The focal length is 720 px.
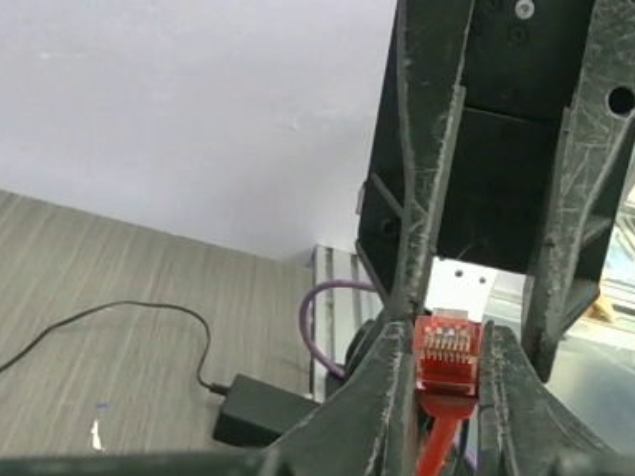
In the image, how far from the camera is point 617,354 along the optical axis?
2.732 ft

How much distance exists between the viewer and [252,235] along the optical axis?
2.684 ft

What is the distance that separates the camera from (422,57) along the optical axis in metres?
0.193

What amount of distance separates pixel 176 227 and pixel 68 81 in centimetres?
17.7

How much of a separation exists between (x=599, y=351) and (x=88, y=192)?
0.605 metres

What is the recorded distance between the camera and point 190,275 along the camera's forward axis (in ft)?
2.398

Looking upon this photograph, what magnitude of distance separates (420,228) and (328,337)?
542mm

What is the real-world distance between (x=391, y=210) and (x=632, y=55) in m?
0.084

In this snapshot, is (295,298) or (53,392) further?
(295,298)

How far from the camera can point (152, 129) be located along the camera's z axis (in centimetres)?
75.9

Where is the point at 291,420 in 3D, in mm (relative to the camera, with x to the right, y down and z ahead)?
(-17, 139, 555)

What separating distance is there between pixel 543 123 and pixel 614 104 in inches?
1.03

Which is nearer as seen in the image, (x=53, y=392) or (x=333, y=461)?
(x=333, y=461)

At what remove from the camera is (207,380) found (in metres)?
0.611

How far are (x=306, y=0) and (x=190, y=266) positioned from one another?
282mm

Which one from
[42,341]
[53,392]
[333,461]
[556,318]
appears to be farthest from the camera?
[42,341]

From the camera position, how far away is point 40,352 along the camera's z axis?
0.590 m

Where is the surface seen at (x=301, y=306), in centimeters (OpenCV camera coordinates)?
(-1.2, 6.8, 72.6)

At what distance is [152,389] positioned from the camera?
0.586 meters

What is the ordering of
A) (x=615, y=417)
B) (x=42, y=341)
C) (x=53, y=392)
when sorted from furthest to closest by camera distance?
(x=615, y=417) > (x=42, y=341) > (x=53, y=392)

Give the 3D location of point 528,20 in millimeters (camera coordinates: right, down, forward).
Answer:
(62, -64, 203)

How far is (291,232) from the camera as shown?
0.815 meters

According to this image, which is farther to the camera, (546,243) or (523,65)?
(523,65)
